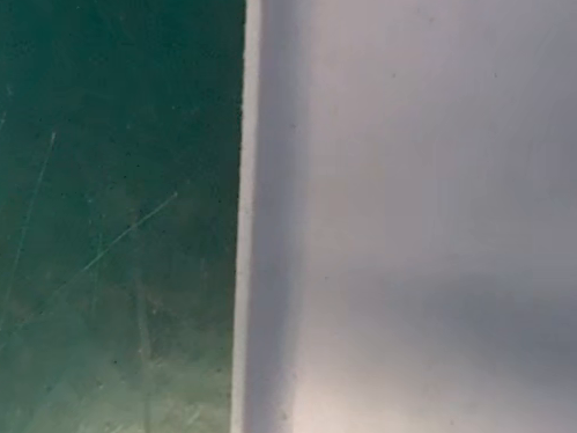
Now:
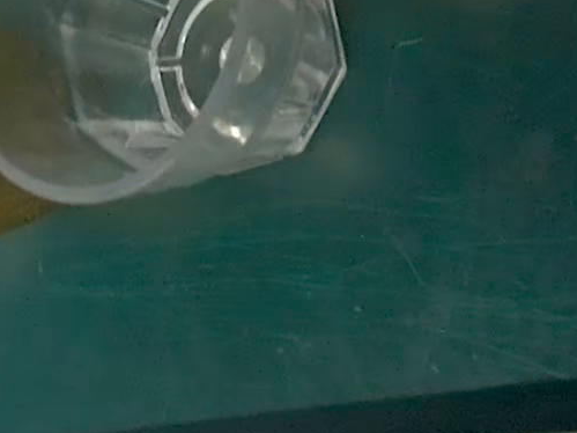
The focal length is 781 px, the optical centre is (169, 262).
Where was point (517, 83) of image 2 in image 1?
out of view
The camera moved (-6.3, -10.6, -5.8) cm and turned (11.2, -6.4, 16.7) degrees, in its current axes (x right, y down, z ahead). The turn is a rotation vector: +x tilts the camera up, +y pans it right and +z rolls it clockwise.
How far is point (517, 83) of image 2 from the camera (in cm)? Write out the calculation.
Same point in image 1: out of view, so can't triangulate
Depth by eye ≈ 21.1 cm
